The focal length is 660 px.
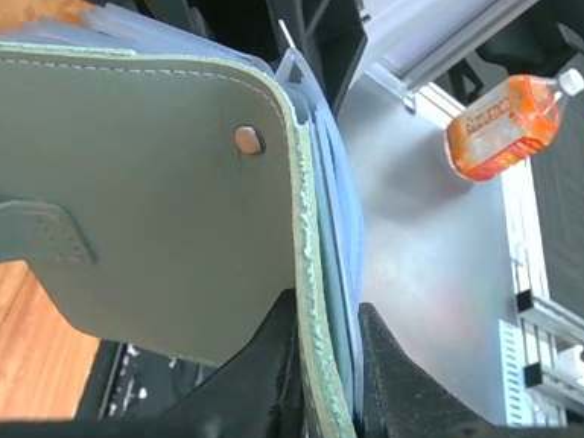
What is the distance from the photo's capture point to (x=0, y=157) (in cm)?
15.1

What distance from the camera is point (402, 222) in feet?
2.63

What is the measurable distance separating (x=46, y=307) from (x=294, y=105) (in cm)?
41.9

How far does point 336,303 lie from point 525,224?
0.96 meters

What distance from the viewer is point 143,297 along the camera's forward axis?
17.9 cm

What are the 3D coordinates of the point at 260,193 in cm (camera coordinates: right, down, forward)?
(-0.6, -0.5, 13.6)

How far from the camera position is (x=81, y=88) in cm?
13.0

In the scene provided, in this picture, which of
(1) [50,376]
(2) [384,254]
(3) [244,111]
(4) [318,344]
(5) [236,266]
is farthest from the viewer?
(2) [384,254]

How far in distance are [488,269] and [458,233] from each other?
6.7cm

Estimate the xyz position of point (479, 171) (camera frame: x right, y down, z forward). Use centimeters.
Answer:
(26.8, -6.8, 91.8)

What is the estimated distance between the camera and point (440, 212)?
0.86 m

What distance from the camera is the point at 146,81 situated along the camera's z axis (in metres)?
0.13

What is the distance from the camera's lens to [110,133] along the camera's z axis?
137mm

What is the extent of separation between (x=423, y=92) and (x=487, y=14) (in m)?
0.16

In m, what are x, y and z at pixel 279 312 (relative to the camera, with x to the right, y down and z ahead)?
(-0.002, 0.017, 0.123)

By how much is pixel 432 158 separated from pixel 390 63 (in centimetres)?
15.5

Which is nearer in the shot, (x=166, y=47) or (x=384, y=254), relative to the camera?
(x=166, y=47)

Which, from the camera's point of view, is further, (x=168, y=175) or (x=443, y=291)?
(x=443, y=291)

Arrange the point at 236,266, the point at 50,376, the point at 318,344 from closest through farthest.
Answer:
the point at 318,344 < the point at 236,266 < the point at 50,376

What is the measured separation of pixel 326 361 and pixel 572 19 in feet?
8.28

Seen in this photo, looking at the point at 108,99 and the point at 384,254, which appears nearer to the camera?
the point at 108,99

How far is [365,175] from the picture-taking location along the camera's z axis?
798mm

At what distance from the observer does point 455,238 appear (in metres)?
0.86
